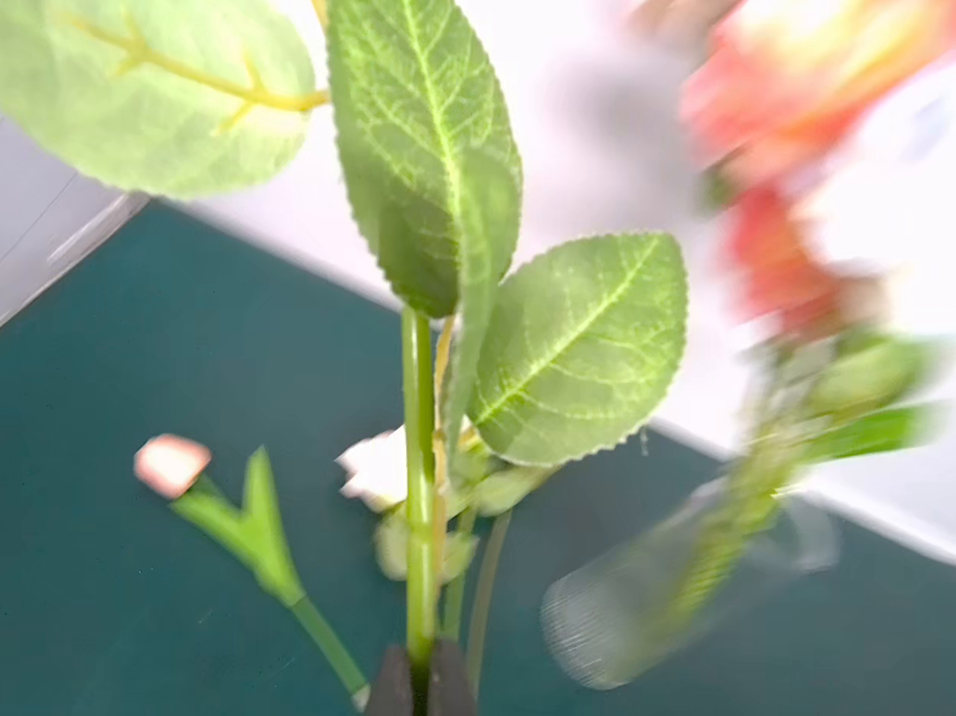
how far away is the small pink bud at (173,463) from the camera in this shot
41.8 centimetres.

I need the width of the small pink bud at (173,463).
5.0 centimetres.

